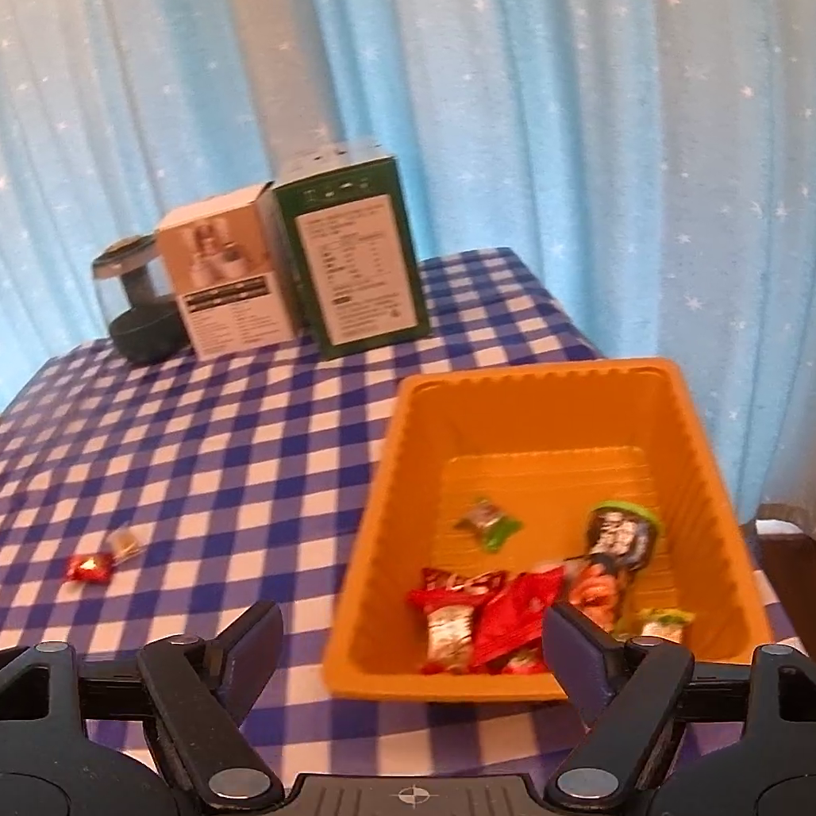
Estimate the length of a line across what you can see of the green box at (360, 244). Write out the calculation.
Physical size ≈ 12.4 cm
Edges: (290, 261), (410, 233)
Size in the image = √((410 - 290)² + (261 - 233)²) = 123 px
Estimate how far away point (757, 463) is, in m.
1.045
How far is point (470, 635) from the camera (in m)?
0.312
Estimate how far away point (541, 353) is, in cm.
56.4
